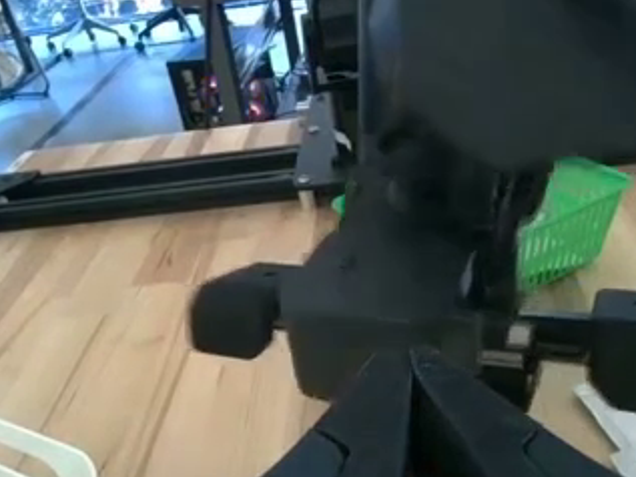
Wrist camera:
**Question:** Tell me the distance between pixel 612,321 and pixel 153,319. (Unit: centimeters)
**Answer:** 32.4 centimeters

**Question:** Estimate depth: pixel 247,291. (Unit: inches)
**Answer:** 9.9 inches

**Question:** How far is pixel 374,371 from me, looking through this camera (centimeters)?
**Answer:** 9.3 centimeters

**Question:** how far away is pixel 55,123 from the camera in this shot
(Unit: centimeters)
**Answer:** 352.8 centimeters

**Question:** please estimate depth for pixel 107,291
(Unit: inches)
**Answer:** 19.1 inches

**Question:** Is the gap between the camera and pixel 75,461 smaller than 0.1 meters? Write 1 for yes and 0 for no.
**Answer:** 0

